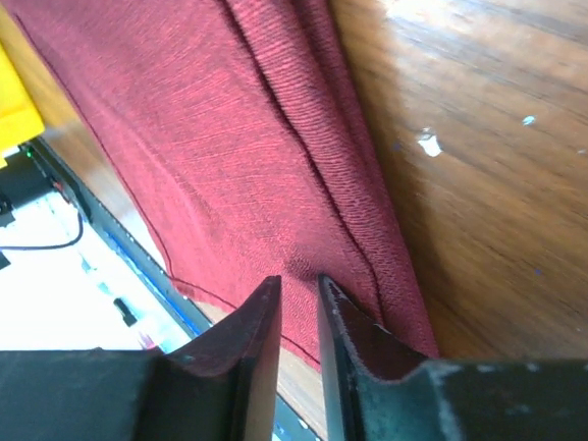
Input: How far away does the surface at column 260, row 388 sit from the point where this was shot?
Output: 68 millimetres
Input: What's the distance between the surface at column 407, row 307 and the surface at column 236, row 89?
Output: 80 millimetres
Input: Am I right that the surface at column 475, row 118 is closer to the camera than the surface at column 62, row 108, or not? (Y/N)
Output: Y
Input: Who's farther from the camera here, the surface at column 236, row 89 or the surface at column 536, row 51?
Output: The surface at column 236, row 89
